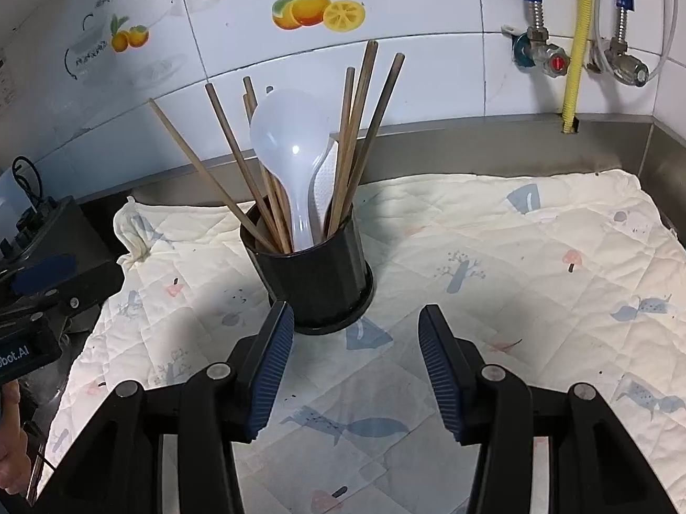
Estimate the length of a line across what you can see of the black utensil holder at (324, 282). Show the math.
Physical size ~ 9.4 cm
Opposite edges: (265, 286), (363, 255)
Size in the image = sqrt((363 - 265)**2 + (286 - 255)**2) = 103 px
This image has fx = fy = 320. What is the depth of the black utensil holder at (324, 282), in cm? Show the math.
Distance from the camera = focal length * physical size / size in the image = 320 * 9.4 / 103 = 29.2 cm
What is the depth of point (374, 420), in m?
0.229
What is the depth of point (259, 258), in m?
0.249
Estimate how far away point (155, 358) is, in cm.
29.7
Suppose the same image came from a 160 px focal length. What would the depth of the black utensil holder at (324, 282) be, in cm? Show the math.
Distance from the camera = focal length * physical size / size in the image = 160 * 9.4 / 103 = 14.6 cm
